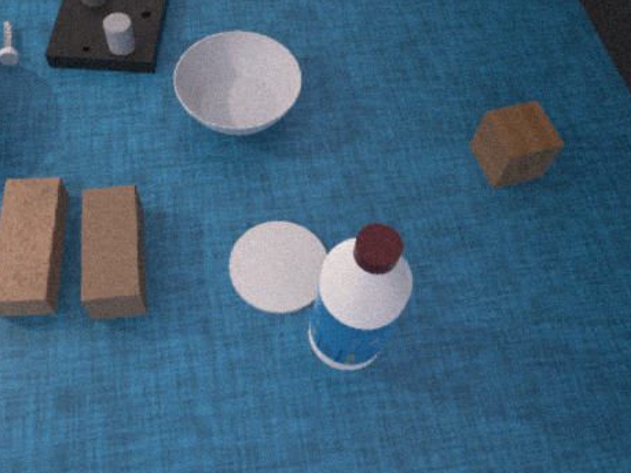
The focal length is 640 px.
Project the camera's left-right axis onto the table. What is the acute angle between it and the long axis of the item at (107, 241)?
80 degrees

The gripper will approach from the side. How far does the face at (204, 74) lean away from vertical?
35 degrees

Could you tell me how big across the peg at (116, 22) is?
28 mm

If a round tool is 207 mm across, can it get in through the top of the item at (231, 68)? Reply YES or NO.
NO

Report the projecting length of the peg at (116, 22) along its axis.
32 mm

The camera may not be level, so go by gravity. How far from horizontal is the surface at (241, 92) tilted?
0 degrees

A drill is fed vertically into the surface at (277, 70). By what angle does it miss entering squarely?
58 degrees

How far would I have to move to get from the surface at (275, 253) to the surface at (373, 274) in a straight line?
179 mm

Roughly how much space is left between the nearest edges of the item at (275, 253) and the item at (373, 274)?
8 mm

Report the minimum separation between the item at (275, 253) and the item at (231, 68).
88 mm

